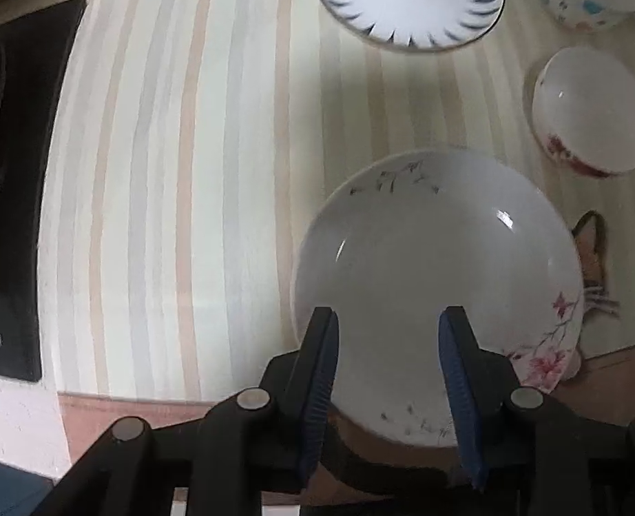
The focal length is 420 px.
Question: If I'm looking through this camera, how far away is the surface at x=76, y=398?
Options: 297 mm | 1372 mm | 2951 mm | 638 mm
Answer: 297 mm

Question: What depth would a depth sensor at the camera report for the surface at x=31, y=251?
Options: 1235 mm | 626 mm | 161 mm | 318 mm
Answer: 318 mm

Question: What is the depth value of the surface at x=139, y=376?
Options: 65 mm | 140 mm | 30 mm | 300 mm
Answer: 300 mm

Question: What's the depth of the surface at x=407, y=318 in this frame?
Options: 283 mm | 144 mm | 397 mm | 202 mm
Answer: 283 mm

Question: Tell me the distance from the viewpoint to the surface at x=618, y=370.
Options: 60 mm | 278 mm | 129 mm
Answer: 278 mm

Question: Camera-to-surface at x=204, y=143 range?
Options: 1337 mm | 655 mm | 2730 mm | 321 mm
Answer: 321 mm

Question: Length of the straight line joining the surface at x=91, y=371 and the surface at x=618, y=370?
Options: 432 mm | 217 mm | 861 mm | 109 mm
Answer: 432 mm

